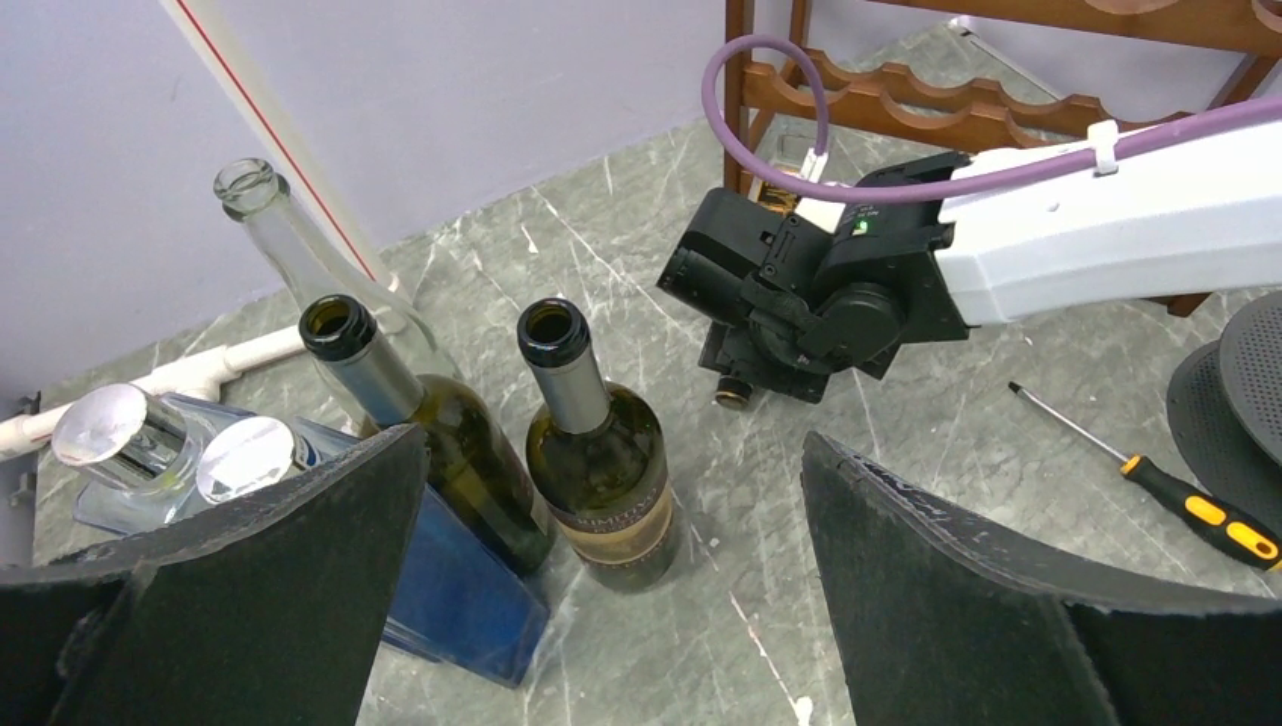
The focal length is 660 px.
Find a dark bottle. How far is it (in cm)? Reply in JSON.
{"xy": [594, 439], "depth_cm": 32.1}
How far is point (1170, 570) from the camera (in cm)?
45.5
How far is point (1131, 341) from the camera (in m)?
0.556
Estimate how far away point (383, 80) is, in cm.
58.8
